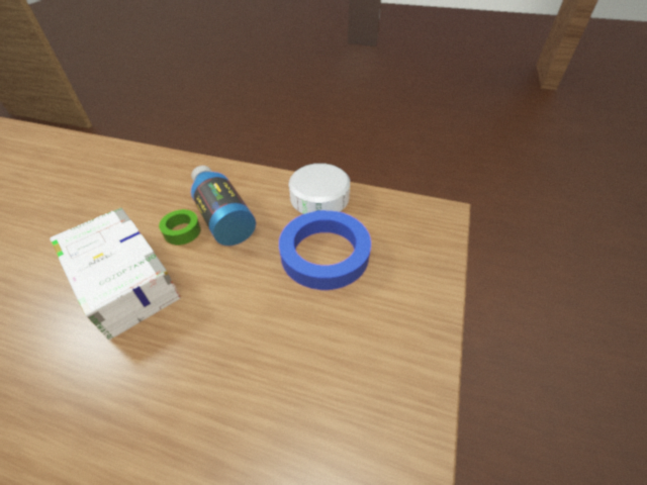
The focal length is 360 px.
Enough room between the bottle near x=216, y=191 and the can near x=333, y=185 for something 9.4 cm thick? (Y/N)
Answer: N
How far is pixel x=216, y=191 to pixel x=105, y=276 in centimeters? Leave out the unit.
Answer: 15.7
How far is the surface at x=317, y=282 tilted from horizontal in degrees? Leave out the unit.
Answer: 89
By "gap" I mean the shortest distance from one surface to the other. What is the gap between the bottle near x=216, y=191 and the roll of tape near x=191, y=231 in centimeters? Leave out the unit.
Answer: 0.6
